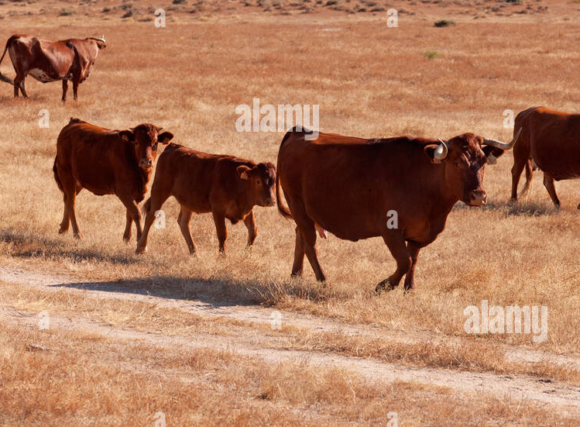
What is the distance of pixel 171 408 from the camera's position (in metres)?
6.94

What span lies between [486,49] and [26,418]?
3605 centimetres

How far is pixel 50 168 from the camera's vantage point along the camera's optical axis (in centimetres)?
1825

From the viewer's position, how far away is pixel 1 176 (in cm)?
1719

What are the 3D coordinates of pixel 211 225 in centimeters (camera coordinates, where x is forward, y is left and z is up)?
(1458, 119, -19)

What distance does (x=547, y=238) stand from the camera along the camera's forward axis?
46.9 feet

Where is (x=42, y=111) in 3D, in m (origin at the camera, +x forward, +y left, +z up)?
(24.07, 6.27, 2.59)

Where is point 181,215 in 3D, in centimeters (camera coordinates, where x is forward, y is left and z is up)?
(1284, 146, -3)

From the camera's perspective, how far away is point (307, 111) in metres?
25.7

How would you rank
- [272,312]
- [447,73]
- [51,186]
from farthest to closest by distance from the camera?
1. [447,73]
2. [51,186]
3. [272,312]

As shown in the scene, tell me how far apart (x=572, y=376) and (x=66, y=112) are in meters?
18.9

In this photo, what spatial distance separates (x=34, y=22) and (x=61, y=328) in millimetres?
47594

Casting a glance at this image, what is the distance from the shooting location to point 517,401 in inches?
299

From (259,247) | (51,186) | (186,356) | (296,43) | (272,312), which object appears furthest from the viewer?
(296,43)

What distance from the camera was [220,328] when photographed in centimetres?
962

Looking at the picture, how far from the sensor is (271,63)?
34.8 meters

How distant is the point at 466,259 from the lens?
1271 cm

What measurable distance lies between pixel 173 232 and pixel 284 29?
3605cm

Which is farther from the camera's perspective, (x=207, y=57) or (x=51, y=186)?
(x=207, y=57)

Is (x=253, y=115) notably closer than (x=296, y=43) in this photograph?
Yes

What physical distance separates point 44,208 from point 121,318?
18.2 ft

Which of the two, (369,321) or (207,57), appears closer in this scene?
(369,321)

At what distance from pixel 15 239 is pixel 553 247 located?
7.50 meters
